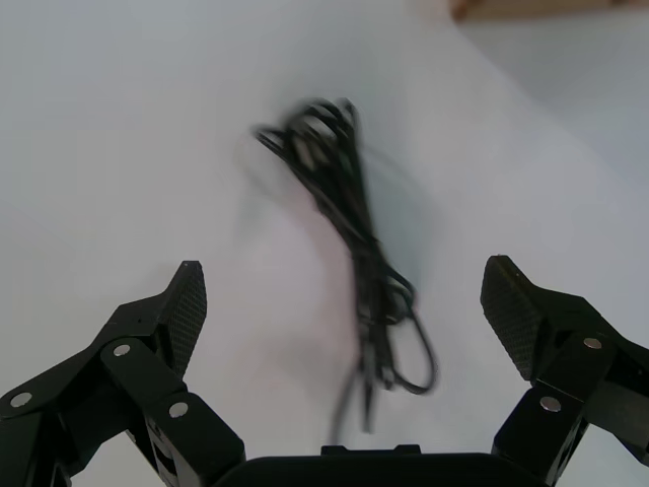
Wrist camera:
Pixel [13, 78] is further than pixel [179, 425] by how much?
0.090 m.

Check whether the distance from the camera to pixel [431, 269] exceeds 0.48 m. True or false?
False.

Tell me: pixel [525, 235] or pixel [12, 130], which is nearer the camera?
Pixel [12, 130].

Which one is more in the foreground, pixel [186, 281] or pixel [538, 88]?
Pixel [186, 281].

